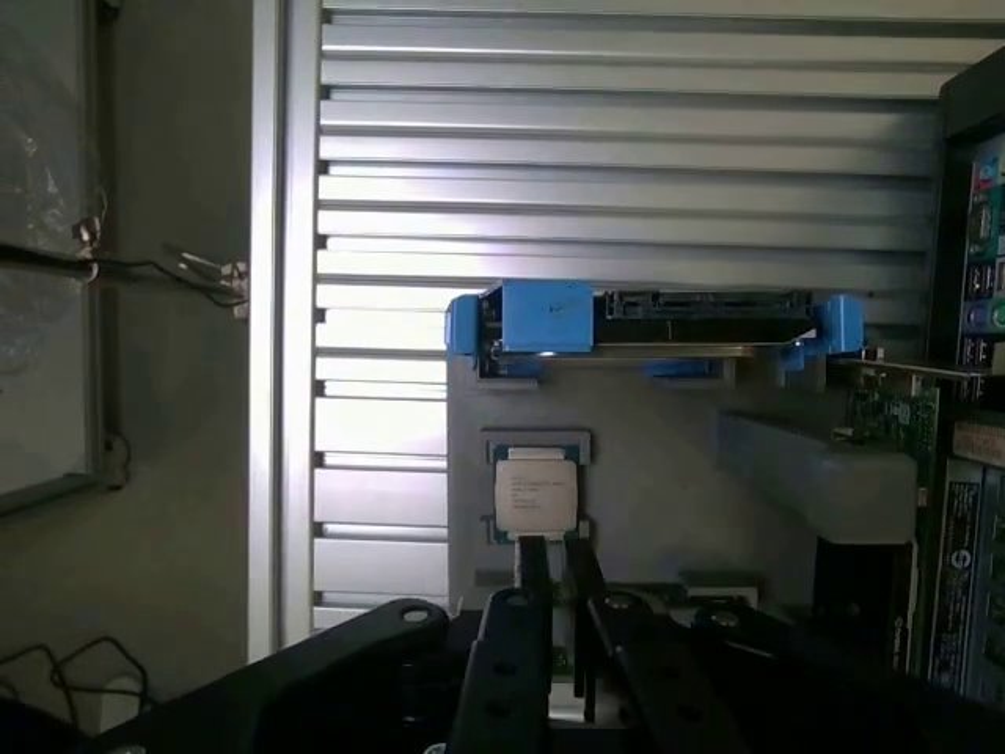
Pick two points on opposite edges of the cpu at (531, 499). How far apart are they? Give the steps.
True size ~ 4.2 cm
Endpoints: (495, 499), (577, 499)
Size in the image = 577 - 495 = 82 px
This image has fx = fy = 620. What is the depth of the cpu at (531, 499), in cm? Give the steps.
Depth = focal length * true size / size in the image = 620 * 4.2 / 82 = 31.8 cm
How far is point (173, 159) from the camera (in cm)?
112.6
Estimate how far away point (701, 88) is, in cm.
32.5
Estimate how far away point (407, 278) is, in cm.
33.6
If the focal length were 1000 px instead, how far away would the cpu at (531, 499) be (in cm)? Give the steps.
Depth = focal length * true size / size in the image = 1000 * 4.2 / 82 = 51.2 cm
